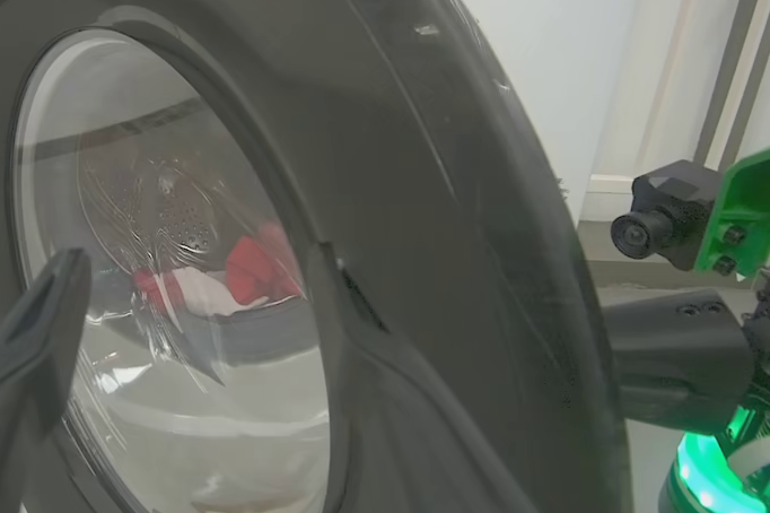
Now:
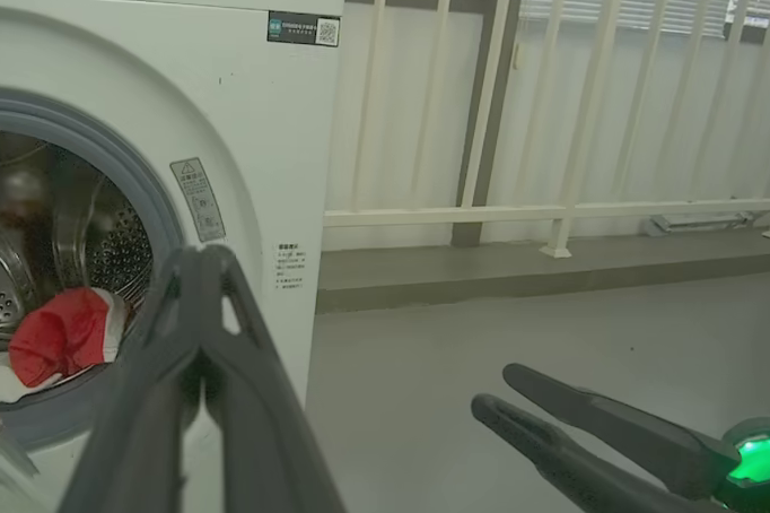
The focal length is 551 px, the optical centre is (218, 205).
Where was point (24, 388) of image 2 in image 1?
[236, 304]
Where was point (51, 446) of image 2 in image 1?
[259, 363]
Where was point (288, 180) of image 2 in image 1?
[563, 103]
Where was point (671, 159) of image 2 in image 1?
out of view
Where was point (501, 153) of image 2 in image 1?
[760, 120]
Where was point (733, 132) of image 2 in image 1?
out of view
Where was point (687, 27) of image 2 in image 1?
out of view
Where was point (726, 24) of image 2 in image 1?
out of view
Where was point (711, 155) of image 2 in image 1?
out of view
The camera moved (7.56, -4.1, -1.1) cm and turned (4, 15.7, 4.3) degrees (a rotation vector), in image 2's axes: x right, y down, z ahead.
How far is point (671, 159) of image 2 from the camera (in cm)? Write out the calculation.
Same point in image 1: out of view, so can't triangulate
Estimated depth ≈ 191.4 cm
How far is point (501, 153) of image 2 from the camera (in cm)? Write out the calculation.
Same point in image 1: (760, 120)
Lens distortion: too large to triangulate
Estimated depth ≈ 179.9 cm
